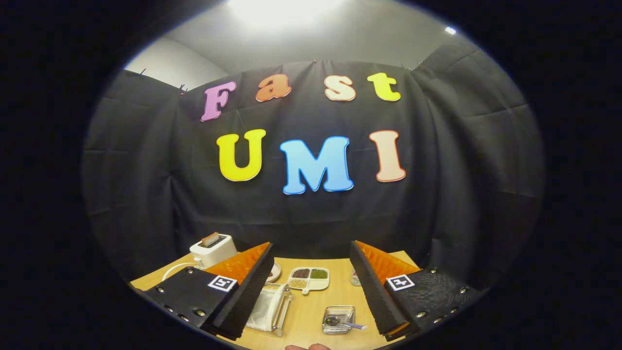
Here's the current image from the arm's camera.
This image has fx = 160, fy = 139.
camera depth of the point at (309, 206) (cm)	78
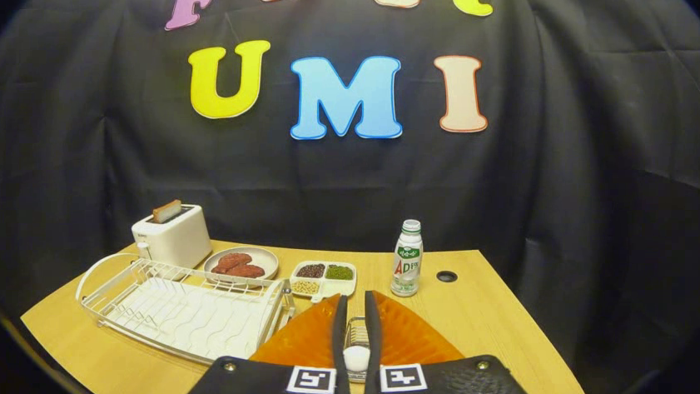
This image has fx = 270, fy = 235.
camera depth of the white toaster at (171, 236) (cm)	54
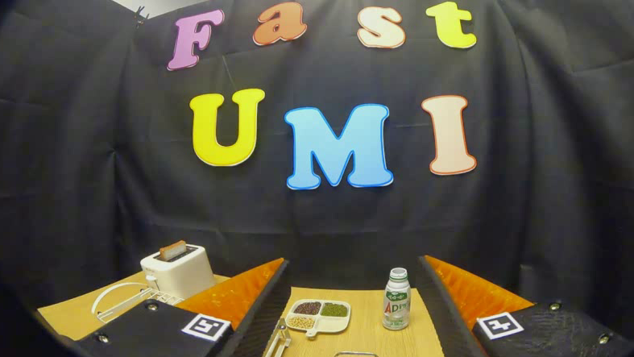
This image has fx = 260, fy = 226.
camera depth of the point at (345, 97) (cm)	82
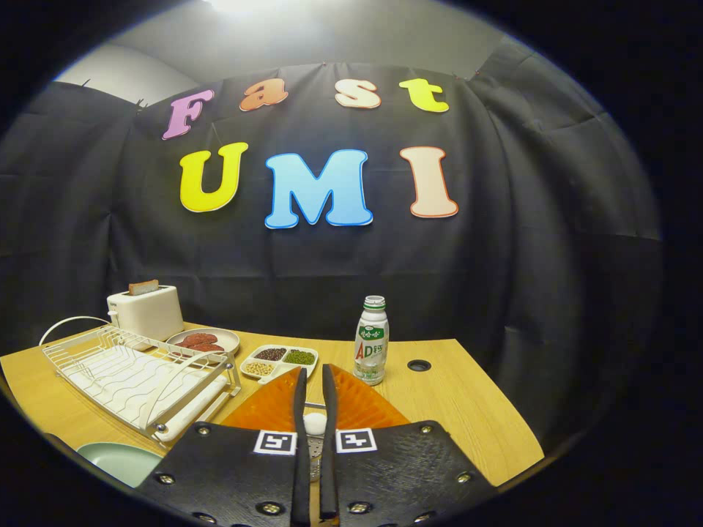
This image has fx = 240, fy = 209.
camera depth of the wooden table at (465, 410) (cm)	30
